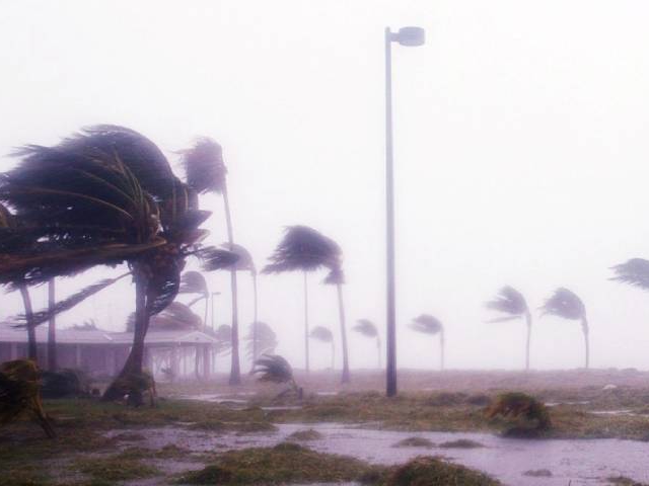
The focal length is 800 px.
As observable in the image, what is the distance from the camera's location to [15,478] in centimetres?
808

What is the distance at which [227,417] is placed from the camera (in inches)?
646

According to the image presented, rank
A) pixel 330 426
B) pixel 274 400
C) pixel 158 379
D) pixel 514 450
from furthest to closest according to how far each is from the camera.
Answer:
1. pixel 158 379
2. pixel 274 400
3. pixel 330 426
4. pixel 514 450

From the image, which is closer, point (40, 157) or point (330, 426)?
point (330, 426)

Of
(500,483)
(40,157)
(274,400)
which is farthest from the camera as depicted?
(274,400)

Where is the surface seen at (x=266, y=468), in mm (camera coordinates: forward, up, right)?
(8646, -2427, -628)

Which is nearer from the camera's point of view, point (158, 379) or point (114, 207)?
point (114, 207)

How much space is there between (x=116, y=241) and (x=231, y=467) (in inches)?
447

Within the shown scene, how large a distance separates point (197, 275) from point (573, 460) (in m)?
58.8

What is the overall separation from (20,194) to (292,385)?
10.0 meters

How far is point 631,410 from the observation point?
17047 millimetres

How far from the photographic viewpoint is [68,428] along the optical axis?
13149 millimetres

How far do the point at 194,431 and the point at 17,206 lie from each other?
7.85 m

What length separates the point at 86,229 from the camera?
1869 centimetres

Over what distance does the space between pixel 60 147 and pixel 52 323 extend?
13535 mm

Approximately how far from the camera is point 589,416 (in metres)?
14.6

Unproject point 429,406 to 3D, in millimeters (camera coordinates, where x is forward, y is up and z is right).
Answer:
(18283, -3712, 2377)

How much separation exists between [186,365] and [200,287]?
785 centimetres

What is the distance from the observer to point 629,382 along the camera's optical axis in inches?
1274

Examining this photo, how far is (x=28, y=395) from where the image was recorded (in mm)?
11344

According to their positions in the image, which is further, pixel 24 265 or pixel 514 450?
pixel 24 265

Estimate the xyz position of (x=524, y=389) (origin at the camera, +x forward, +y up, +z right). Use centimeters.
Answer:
(2696, -489, 667)

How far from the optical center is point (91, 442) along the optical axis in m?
11.2
